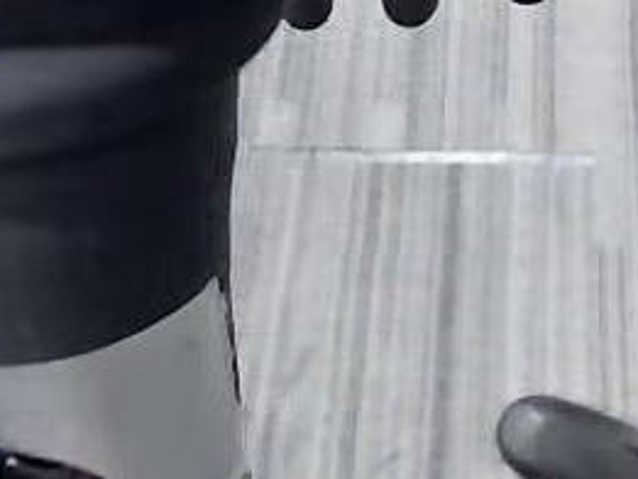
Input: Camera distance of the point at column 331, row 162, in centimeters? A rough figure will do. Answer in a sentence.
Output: The point at column 331, row 162 appears at a camera distance of 70 centimeters.
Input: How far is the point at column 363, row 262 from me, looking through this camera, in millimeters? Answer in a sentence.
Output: The depth of the point at column 363, row 262 is 661 millimeters.
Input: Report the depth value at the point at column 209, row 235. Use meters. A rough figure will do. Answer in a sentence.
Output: The point at column 209, row 235 appears at a camera distance of 0.06 meters.
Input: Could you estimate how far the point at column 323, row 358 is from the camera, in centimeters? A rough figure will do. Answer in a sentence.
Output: The point at column 323, row 358 has a depth from the camera of 64 centimeters.
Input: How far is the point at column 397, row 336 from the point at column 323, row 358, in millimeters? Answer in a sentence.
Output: Measured point to point, the point at column 397, row 336 and the point at column 323, row 358 are 66 millimeters apart.
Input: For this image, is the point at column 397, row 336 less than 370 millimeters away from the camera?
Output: No.
